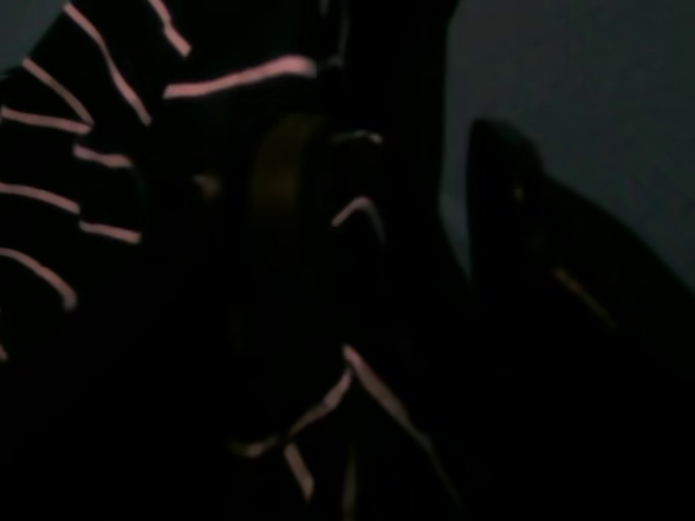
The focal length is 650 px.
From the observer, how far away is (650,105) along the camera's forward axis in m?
0.140

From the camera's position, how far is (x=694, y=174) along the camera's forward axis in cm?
13.4

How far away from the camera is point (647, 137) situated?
141 millimetres

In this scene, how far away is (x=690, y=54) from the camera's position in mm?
134

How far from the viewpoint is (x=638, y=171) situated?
142mm
